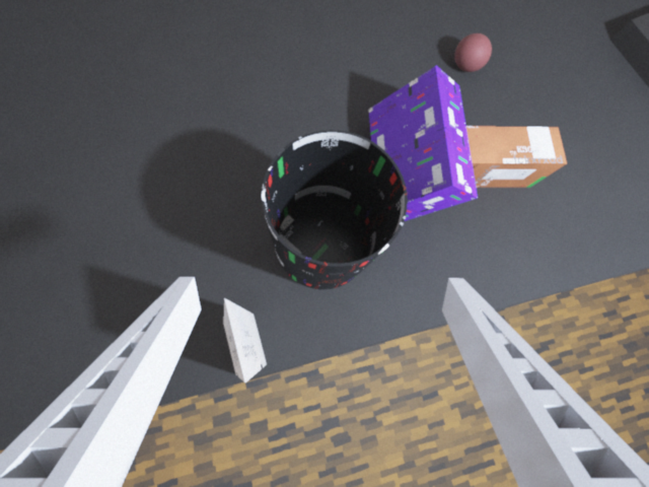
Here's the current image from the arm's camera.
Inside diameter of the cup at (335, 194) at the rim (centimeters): 9.5
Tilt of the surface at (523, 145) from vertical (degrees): 90
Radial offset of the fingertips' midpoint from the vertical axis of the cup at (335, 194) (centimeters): 8.2
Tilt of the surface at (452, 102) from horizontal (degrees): 38
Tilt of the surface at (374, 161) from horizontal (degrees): 90
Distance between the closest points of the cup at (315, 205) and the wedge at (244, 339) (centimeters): 4.8
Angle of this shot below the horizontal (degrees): 74
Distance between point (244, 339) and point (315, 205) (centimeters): 17.2
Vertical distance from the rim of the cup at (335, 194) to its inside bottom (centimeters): 12.2
